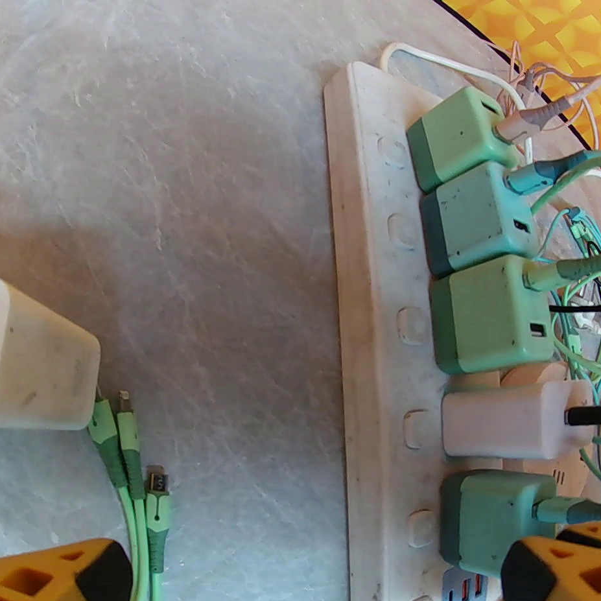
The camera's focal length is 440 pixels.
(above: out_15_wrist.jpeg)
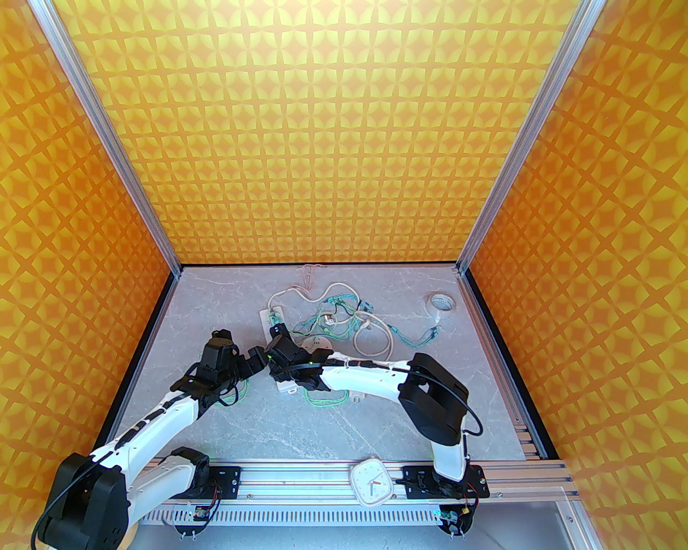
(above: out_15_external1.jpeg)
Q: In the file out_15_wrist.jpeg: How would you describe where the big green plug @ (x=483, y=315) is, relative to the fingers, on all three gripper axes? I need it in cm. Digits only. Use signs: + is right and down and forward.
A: (7.8, -2.2, 8.2)
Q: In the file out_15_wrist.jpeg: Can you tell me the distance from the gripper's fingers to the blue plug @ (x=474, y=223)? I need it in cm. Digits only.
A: 14.3
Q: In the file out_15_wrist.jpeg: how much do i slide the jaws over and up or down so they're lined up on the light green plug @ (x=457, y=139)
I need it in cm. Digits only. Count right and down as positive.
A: (8.1, -8.9)
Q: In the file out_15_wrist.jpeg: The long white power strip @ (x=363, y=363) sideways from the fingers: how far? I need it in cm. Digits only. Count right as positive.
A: 3.3
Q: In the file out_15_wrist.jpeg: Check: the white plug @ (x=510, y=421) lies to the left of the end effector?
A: no
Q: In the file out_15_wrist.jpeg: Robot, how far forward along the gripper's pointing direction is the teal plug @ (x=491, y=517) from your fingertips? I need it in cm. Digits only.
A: 3.7
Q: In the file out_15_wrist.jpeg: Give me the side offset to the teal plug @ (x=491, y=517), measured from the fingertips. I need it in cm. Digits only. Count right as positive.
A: 7.9
